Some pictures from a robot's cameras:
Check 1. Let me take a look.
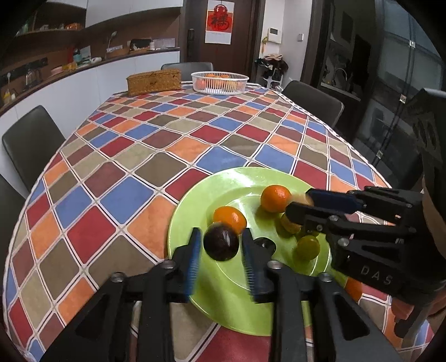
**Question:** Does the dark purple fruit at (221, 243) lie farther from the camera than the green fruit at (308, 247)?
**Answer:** No.

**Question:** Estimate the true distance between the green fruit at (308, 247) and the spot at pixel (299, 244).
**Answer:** 0.011 meters.

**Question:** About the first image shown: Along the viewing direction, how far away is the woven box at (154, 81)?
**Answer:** 0.614 meters.

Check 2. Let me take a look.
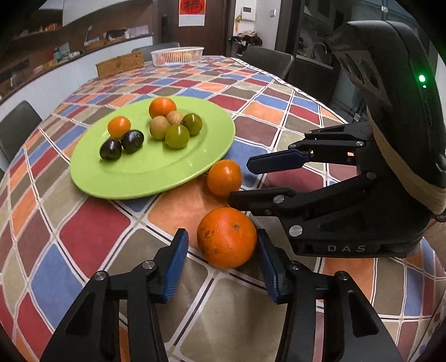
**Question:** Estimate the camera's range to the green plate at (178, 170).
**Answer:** 0.151 meters.

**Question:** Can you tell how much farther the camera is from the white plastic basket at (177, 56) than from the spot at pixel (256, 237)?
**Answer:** 0.474 meters.

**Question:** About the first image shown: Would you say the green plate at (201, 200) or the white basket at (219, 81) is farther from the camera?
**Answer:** The white basket.

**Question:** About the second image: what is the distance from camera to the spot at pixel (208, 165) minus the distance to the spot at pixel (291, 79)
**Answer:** -1.433 meters.

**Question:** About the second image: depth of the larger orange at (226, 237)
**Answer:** 0.097 meters.

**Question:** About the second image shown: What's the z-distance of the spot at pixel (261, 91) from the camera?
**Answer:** 0.362 meters.

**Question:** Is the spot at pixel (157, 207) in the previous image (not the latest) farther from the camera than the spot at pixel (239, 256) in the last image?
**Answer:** Yes.

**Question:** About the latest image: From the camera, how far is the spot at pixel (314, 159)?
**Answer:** 0.133 meters.

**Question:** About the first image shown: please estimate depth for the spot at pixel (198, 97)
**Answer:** 0.578 meters.

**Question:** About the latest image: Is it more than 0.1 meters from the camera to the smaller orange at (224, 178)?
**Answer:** Yes.

